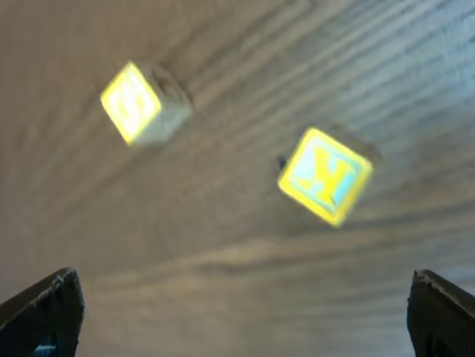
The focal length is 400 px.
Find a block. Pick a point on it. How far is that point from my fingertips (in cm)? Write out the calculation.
Where the fingertips would meet: at (242, 291), depth ≈ 9.5 cm
Block: at (146, 103), depth ≈ 20.6 cm
Ahead = object depth - fingertip depth = 20.6 - 9.5 = 11.1 cm
Right of the fingertips ≈ -5.0 cm
Down from the fingertips ≈ -5.6 cm
Straight-line distance = √(ahead² + right² + down²) = √(11.1² + (-5.0)² + (-5.6)²) = 13.4 cm
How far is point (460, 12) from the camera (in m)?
0.166
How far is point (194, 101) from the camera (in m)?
0.228
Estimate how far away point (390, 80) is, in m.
0.179
